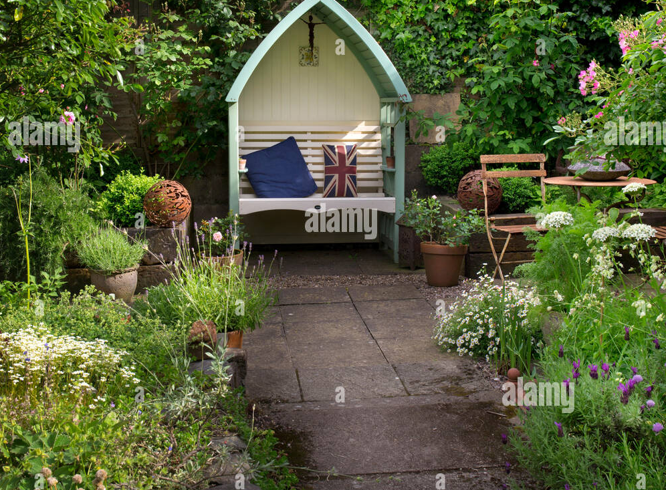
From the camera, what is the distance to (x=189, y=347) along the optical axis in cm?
380

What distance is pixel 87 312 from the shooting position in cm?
405

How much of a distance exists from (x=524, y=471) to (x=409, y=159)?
5.49 m

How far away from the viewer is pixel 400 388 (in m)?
4.17

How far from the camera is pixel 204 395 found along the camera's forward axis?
3086 millimetres

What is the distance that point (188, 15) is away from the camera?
790cm

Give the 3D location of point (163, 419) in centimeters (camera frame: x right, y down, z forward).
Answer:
(-66, 68, 301)

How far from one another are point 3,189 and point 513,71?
16.6 ft

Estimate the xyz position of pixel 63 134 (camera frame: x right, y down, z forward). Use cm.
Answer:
(-151, -62, 434)

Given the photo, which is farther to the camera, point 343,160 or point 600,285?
point 343,160

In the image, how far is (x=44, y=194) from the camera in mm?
5569

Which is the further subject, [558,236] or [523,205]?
[523,205]

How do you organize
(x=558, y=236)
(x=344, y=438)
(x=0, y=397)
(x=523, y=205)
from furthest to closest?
1. (x=523, y=205)
2. (x=558, y=236)
3. (x=344, y=438)
4. (x=0, y=397)

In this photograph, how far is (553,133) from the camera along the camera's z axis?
26.6 ft

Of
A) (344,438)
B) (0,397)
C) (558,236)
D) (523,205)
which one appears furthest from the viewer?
(523,205)

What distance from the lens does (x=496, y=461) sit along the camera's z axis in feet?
10.6

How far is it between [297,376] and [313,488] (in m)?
1.39

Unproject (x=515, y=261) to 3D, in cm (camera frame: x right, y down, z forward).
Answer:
(159, 14, 672)

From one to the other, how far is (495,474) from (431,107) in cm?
575

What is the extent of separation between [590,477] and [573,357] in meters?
1.04

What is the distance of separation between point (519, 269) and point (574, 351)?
4.99 ft

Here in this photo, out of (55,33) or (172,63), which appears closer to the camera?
(55,33)

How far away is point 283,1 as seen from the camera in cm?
820
